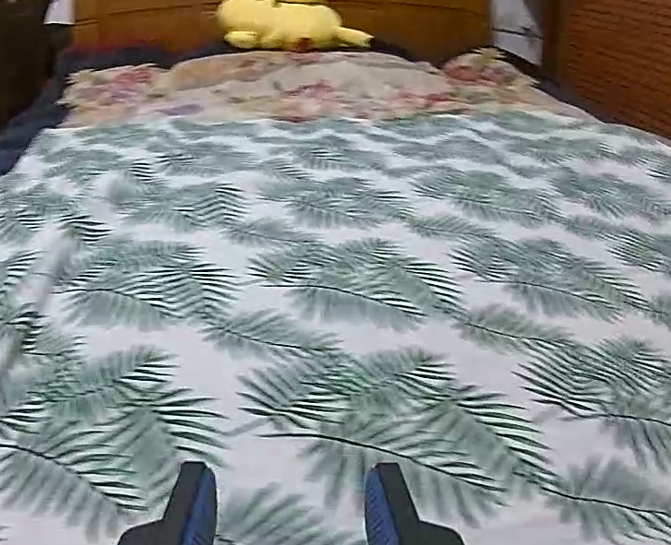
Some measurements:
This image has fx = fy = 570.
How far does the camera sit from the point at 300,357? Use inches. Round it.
17
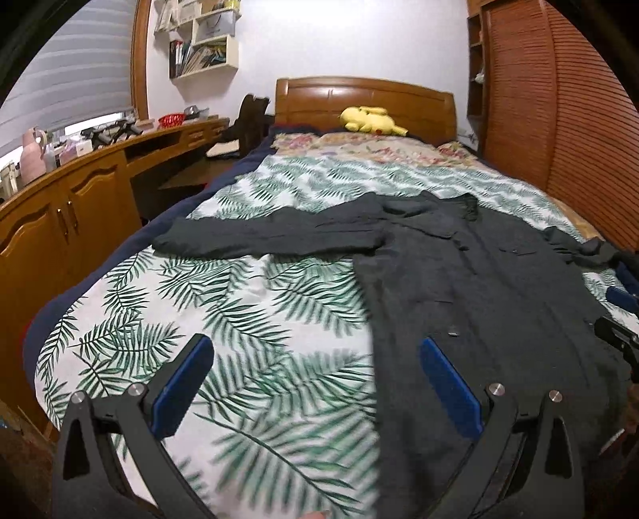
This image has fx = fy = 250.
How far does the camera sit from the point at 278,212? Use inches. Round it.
19
